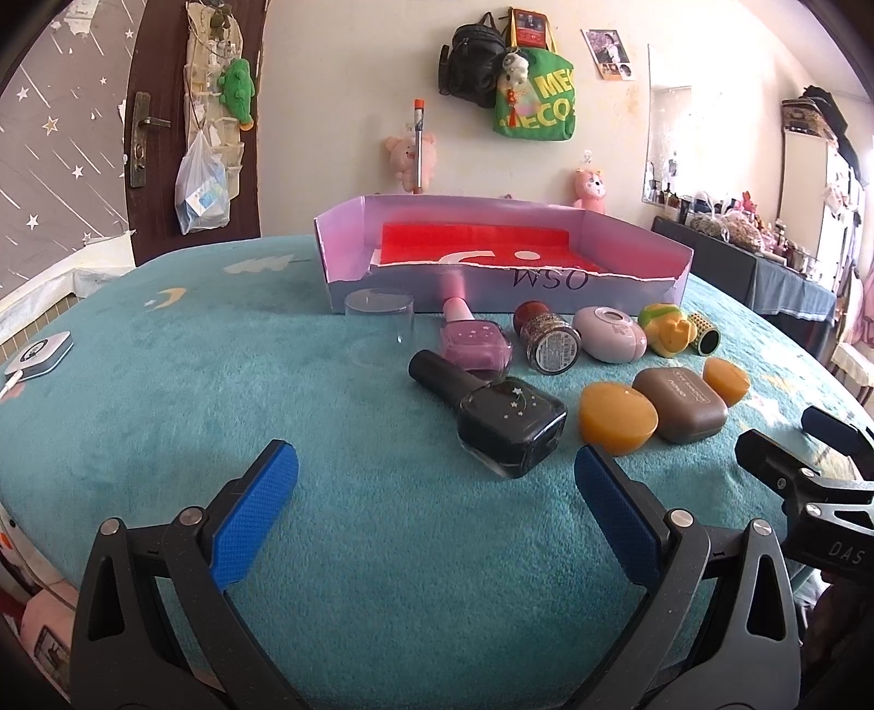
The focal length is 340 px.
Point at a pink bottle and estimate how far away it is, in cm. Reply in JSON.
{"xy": [471, 343], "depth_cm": 16.6}
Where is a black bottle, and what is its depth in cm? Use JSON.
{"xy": [511, 425], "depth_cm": 11.3}
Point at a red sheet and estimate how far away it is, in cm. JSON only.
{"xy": [523, 247], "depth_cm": 41.7}
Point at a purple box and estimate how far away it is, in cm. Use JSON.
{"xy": [648, 265], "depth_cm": 29.8}
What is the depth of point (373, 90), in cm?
102.3
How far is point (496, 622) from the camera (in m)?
0.068
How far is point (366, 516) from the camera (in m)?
0.100
